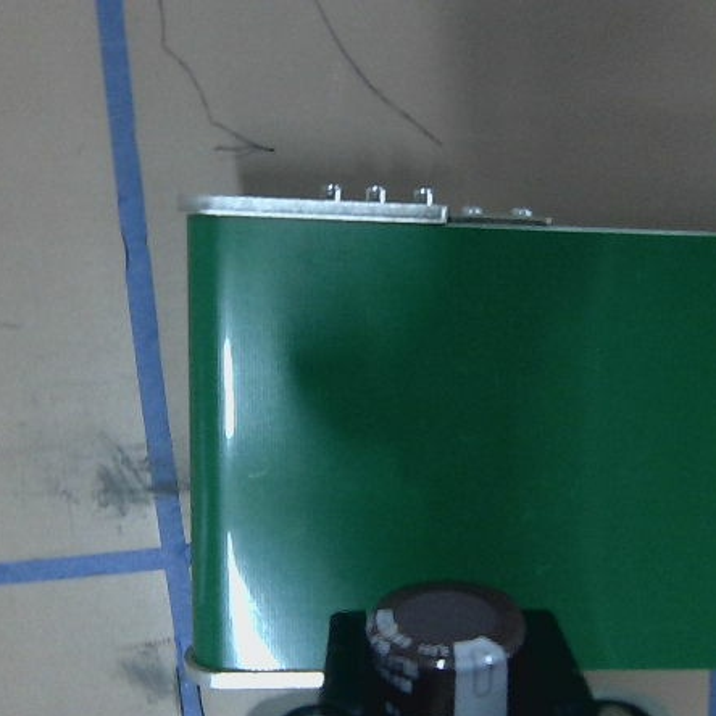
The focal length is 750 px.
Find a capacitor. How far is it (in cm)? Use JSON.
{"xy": [447, 641], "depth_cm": 13.0}
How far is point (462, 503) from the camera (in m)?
0.246
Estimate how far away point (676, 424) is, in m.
0.247
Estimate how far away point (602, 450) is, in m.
0.247
